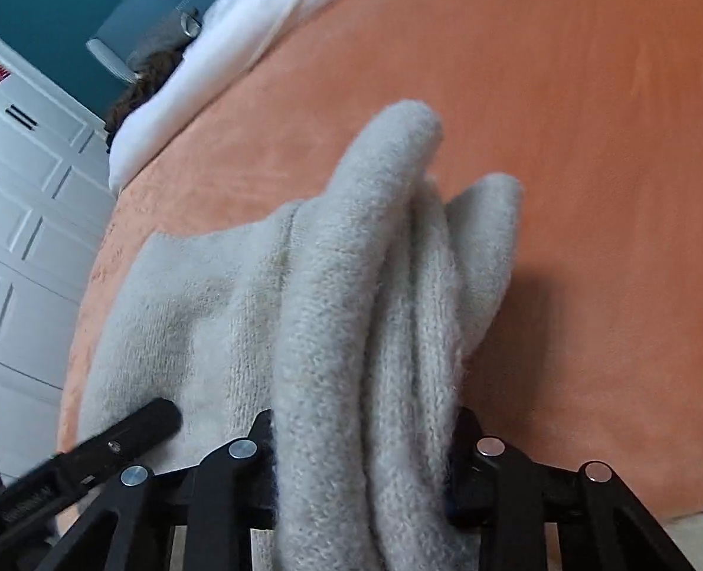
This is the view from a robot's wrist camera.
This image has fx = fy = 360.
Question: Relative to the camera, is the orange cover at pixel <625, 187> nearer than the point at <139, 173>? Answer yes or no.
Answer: Yes

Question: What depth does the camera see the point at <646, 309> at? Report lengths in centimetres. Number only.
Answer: 14.7

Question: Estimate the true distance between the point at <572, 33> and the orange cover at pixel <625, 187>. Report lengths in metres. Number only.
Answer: 0.219

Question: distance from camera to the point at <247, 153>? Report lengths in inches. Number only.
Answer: 20.1

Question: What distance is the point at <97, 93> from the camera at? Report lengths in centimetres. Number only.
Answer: 157.4

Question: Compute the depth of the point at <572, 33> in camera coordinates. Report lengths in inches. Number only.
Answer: 10.2

